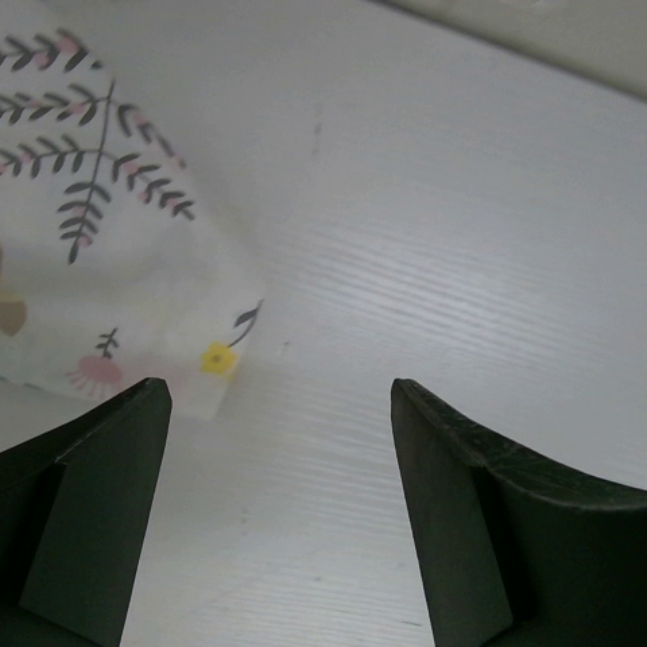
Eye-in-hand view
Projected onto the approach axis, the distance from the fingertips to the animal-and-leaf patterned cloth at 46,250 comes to 0.07 meters.
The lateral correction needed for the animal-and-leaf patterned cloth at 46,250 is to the left.
